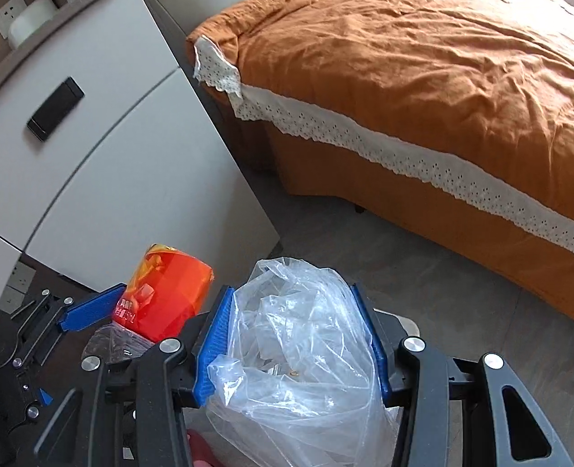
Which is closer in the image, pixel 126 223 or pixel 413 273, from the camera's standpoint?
pixel 126 223

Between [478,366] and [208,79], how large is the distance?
592 mm

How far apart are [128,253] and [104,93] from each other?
23.7 centimetres

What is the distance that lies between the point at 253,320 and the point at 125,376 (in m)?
0.049

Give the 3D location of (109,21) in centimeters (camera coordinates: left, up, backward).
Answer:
(20.5, 23.9, -19.7)

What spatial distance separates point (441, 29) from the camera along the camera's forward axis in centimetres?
38.7

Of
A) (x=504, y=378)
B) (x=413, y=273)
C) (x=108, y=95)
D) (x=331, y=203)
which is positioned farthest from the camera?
(x=331, y=203)

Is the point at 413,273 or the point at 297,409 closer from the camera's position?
the point at 297,409

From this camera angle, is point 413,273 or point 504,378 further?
point 413,273

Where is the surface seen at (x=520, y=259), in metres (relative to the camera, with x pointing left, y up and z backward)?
(-0.471, -0.057, -0.415)

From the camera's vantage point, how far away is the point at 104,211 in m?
0.319

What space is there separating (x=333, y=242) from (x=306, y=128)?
0.393 metres

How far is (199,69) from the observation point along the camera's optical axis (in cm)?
46.7

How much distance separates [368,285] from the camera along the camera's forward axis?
2.371 feet

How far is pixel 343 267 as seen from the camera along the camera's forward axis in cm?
76.6

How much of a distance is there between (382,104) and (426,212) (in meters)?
0.256

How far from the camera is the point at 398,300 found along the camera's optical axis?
68.1 cm

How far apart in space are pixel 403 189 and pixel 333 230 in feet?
1.113

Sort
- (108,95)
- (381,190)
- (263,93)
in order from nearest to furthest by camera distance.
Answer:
(108,95) → (263,93) → (381,190)

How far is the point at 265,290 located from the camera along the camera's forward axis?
110mm

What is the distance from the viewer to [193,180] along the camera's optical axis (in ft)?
1.414

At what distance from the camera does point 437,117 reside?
0.329 meters

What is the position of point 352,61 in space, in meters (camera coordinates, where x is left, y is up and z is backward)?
(-0.104, 0.276, -0.380)
